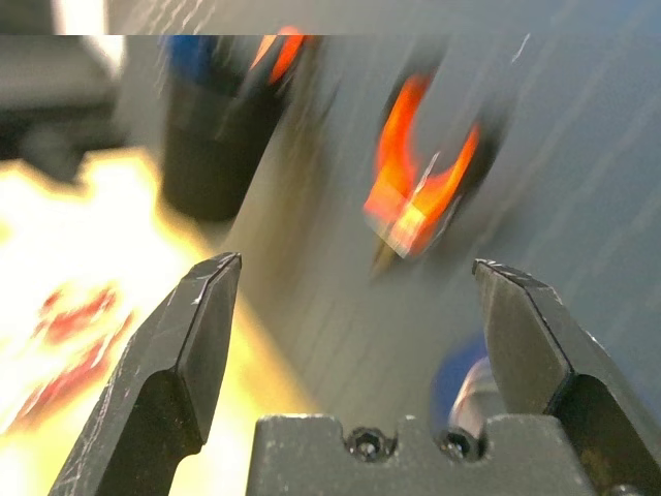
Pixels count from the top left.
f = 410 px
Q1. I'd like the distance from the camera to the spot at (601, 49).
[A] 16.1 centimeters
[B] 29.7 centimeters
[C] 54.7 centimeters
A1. [A]

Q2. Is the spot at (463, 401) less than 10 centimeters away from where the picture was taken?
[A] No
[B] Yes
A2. [A]

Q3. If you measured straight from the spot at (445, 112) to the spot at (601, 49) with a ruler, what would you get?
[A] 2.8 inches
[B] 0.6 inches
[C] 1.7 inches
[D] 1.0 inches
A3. [A]

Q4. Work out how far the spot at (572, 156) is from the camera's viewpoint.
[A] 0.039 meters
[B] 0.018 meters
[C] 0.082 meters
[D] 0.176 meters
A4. [D]

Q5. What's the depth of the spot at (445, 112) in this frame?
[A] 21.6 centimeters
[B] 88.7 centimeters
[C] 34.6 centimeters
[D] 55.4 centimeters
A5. [A]

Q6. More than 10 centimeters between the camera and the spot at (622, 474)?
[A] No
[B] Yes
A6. [A]

